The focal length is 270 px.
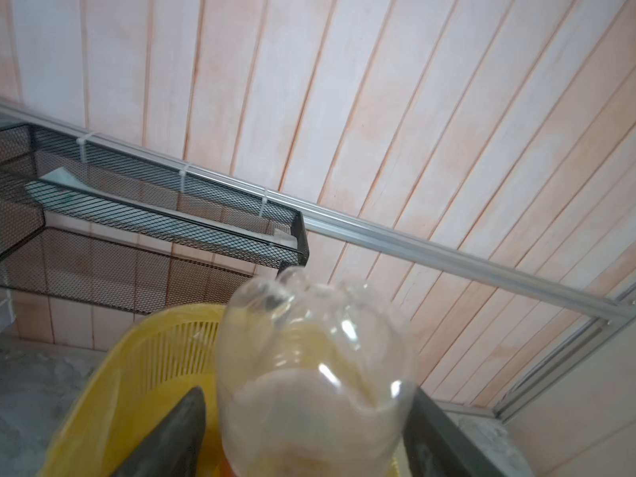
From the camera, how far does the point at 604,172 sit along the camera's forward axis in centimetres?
47.4

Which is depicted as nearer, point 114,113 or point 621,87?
point 114,113

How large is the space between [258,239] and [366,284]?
0.994 ft

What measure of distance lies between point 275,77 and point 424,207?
0.299m

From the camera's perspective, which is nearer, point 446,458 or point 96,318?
point 446,458

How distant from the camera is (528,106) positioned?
16.12 inches

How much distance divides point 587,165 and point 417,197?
0.277 meters

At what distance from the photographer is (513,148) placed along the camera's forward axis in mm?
437

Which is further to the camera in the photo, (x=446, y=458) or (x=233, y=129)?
(x=233, y=129)

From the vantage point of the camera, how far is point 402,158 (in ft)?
1.376

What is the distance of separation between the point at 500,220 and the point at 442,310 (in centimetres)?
20.5

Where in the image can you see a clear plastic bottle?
[313, 355]

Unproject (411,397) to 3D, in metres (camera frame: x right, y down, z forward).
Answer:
(0.030, 0.048, 0.087)

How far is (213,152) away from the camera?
1.207 ft

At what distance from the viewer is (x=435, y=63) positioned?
366mm

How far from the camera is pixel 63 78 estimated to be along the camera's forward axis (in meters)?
0.299

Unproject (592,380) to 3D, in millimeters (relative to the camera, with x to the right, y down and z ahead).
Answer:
(616, 299, 632)

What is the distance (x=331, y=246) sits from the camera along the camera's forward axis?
0.476 meters
